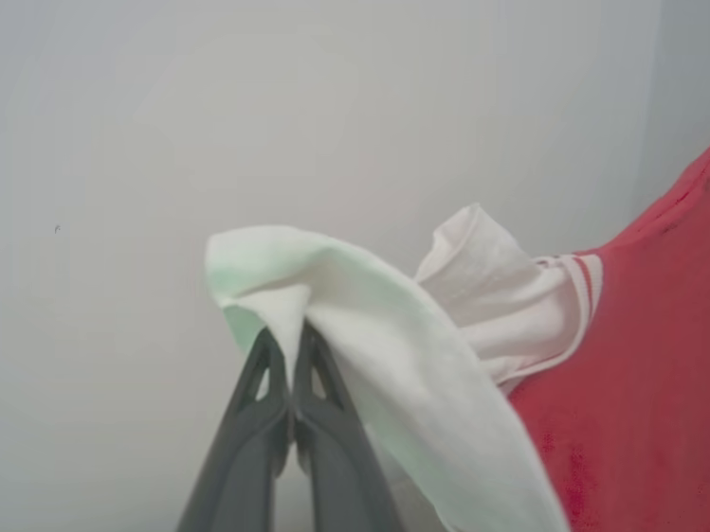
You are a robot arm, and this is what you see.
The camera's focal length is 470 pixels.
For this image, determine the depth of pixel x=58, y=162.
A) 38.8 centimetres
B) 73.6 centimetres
A
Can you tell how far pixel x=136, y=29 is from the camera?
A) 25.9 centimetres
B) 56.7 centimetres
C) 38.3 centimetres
C
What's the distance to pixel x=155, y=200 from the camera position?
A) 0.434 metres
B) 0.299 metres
A
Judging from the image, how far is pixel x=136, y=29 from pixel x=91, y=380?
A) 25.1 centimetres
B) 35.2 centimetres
B
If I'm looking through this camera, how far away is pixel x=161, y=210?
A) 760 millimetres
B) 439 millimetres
B
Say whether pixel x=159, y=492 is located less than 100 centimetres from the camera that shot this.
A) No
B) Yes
B
